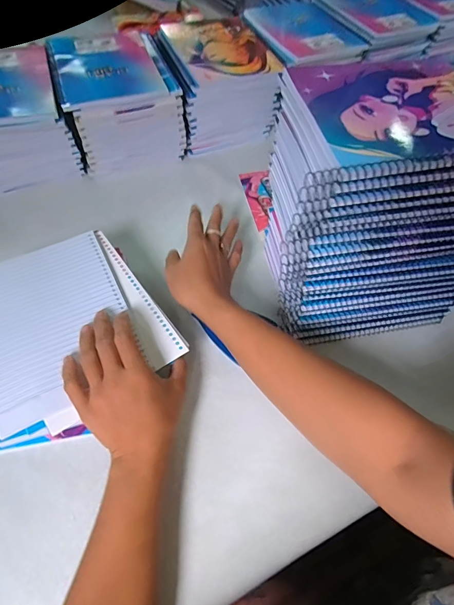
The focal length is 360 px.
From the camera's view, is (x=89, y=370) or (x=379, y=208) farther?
(x=89, y=370)

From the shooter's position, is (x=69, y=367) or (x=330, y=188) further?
(x=69, y=367)

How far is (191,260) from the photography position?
38.4 cm

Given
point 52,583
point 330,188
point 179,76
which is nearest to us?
point 330,188

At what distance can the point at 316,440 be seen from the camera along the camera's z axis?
12.18 inches

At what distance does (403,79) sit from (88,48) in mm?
490

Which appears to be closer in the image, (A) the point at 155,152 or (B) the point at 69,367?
(B) the point at 69,367

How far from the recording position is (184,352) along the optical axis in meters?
0.375

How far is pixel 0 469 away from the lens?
0.354 m

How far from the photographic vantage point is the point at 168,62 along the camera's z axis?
22.36 inches

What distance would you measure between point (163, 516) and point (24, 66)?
62.6 centimetres

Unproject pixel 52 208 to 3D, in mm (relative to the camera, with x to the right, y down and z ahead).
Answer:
(-273, -147, 562)

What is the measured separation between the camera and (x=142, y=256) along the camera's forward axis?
50.0 centimetres

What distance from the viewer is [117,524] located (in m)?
0.281

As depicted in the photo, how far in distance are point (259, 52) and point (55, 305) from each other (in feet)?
1.676

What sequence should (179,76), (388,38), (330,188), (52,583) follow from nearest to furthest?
(330,188) < (52,583) < (179,76) < (388,38)

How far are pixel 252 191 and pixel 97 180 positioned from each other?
9.78 inches

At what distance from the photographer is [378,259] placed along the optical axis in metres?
0.343

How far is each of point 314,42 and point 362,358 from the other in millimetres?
552

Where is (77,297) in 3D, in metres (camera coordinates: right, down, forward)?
(-0.166, -0.005, 0.400)

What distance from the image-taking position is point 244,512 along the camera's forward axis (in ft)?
1.101

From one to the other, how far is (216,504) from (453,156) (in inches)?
13.82

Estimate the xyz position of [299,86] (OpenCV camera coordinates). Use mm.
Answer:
(62, -187, 311)
